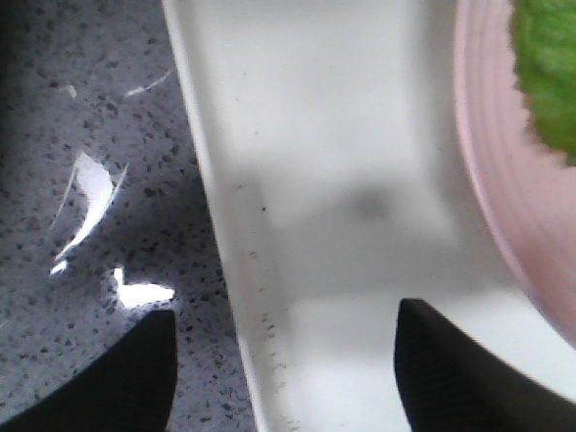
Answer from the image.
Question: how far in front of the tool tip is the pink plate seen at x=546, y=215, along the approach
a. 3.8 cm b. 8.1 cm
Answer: a.

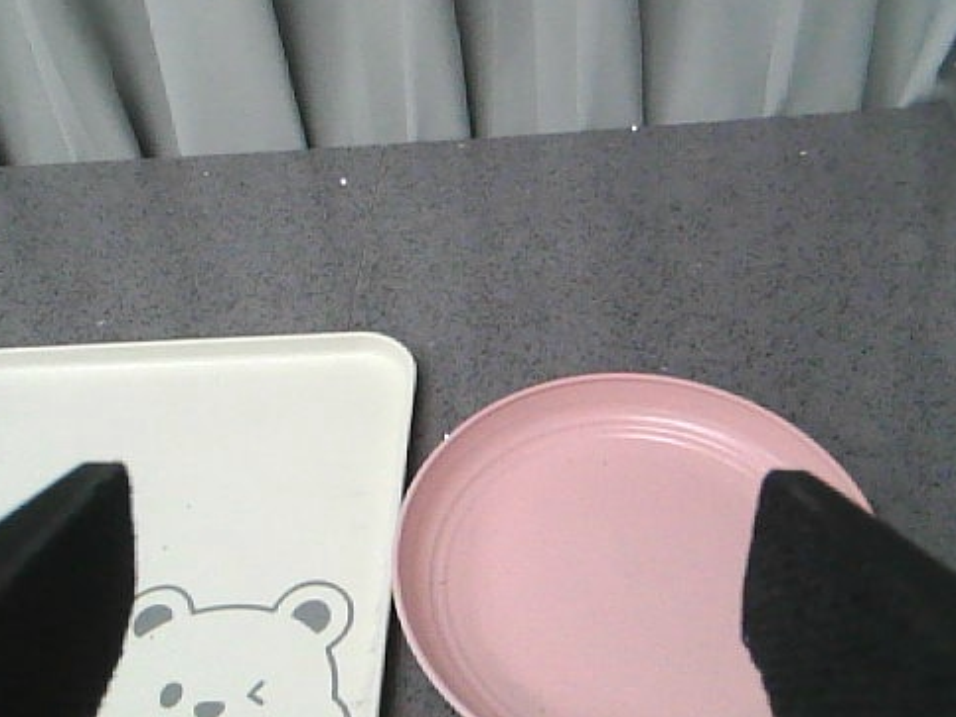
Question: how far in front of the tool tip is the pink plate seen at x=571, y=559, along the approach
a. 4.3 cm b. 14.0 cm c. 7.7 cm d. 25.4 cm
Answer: d.

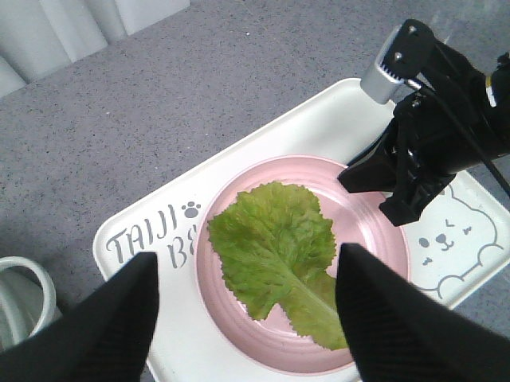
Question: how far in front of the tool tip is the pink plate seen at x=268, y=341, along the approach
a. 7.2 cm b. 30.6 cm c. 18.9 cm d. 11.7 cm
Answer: c.

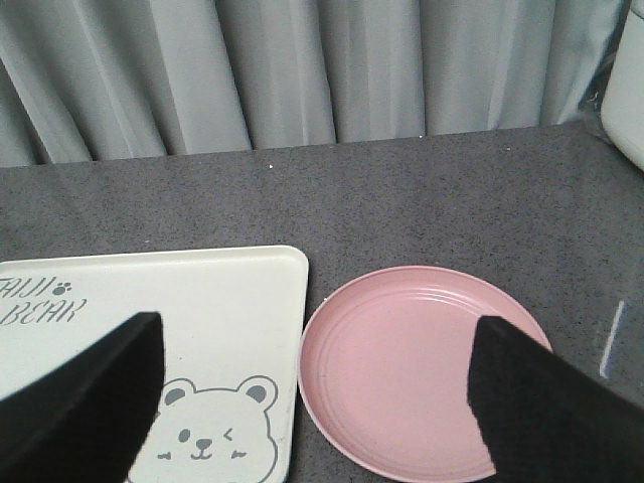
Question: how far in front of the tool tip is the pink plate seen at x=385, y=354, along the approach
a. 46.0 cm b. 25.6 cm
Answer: b.

